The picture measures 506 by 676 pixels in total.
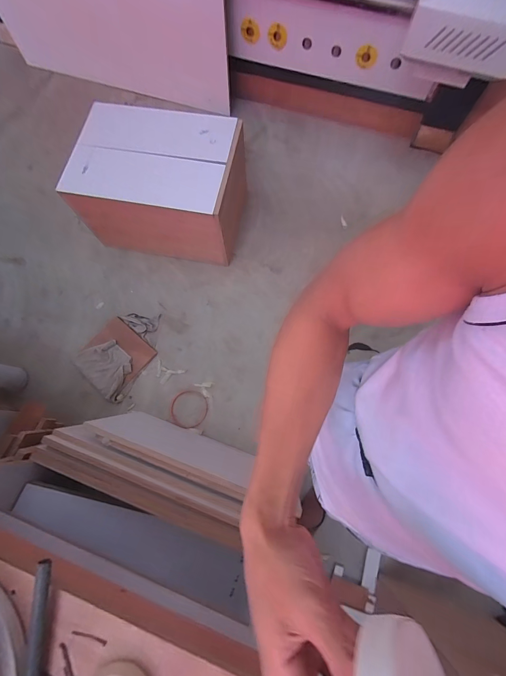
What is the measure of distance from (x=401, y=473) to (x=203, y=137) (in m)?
1.493

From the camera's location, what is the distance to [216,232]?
4.206 feet

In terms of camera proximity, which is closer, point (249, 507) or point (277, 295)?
point (249, 507)

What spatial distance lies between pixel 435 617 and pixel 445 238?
111.2cm

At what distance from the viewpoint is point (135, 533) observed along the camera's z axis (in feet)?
3.163

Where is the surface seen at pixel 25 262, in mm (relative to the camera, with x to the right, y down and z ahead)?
(-1272, -421, 1674)

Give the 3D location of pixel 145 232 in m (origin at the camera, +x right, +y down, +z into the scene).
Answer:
(-0.510, -0.497, 1.420)

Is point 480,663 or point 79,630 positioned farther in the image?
point 480,663

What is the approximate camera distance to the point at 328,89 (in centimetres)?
172.8

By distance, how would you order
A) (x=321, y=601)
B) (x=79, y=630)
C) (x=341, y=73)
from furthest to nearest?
(x=341, y=73) > (x=79, y=630) > (x=321, y=601)

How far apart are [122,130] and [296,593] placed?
1706mm

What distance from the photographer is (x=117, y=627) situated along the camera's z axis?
1.366 ft

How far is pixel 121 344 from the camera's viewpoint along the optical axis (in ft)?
4.703

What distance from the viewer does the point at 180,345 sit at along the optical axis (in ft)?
4.776

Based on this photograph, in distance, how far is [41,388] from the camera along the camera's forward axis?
140.6 cm

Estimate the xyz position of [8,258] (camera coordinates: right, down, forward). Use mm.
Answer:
(-1375, -445, 1687)

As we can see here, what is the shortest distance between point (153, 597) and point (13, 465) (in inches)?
22.87

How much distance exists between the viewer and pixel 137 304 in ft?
5.142

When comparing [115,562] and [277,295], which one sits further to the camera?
[277,295]

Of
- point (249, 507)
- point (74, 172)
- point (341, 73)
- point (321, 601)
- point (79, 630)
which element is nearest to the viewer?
point (321, 601)

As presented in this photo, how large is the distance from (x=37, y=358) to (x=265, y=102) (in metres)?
2.108

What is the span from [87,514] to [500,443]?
1.130 m

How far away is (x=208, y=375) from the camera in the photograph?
1.392 m
